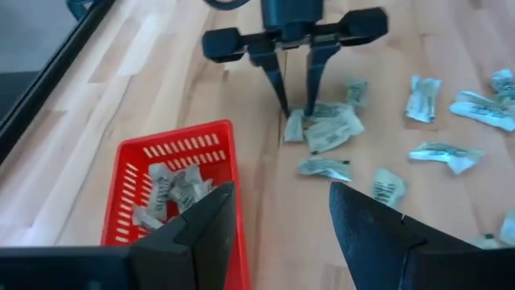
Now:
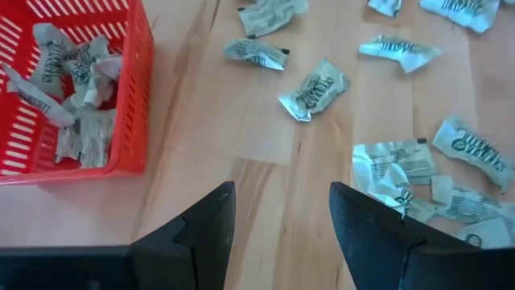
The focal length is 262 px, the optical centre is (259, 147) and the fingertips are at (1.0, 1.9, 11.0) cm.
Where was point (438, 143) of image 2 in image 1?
[505, 238]
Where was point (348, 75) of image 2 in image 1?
[405, 179]
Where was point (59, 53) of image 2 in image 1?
[168, 186]
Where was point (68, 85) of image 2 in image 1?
[173, 210]
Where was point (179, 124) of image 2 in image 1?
[267, 235]
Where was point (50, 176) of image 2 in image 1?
out of view
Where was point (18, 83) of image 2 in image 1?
[140, 216]
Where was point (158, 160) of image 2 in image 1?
[255, 271]
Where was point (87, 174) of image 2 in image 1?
out of view
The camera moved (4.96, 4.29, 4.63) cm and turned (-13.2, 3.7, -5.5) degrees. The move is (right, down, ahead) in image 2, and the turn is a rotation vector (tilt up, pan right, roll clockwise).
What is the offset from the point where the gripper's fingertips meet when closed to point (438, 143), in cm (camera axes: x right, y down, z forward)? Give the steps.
Match in image 1: (505, 238)
Lens distortion: small
Without the rotation = (505, 238) rotated by (13.2, -3.7, 5.5) degrees = (457, 191)
Parallax in y = 191 − 143 = 48 px
Pixels from centre = 191 − 147 = 44 px
Depth = (focal length × move down − pixels from centre × move ahead) ÷ parallax = (262 × 4.29 − 44 × 4.63) ÷ 48 = (1123.98 − 203.72) ÷ 48 = 920.26 ÷ 48 = 19.2 cm
Right of the camera ≈ 13.3 cm
Down from the camera ≈ -0.3 cm
From the fingertips = (right, down, depth) − fingertips = (13.3, -0.3, 19.2) − (1.0, 1.9, 11.0) = (12.3, -2.2, 8.2) cm
Would closing now pinch that exact spot? no
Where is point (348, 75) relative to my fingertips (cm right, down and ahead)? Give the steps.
Match in image 1: (405, 179)
Lens distortion: small
Without the rotation = (405, 179) rotated by (13.2, -3.7, 5.5) degrees = (382, 131)
Parallax in y = 131 − 75 = 56 px
Pixels from centre = 131 − 147 = -16 px
Depth = (focal length × move down − pixels from centre × move ahead) ÷ parallax = (262 × 4.29 − (-16) × 4.63) ÷ 56 = (1123.98 − (-74.08)) ÷ 56 = 1198.06 ÷ 56 = 21.4 cm
Right of the camera = (x − centre x) × depth ÷ focal length = (348 − 259) × 21.4 ÷ 262 = 7.3 cm
Down from the camera = (y − centre y) × depth ÷ focal length = (75 − 147) × 21.4 ÷ 262 = -5.9 cm
From the fingertips = (right, down, depth) − fingertips = (7.3, -5.9, 21.4) − (1.0, 1.9, 11.0) = (6.3, -7.8, 10.4) cm
Would closing now pinch that exact spot? no
